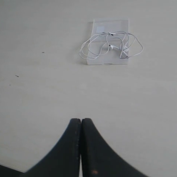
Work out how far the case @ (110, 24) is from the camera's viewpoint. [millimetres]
Roughly 569 mm.

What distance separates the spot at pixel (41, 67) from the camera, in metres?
Estimated at 0.510 m.

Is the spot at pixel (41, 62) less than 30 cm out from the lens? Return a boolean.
False

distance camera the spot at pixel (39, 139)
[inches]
Approximately 15.3 in.

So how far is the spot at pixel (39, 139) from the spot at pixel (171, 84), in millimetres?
About 314 mm.

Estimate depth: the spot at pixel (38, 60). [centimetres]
It's 52.9 cm away.

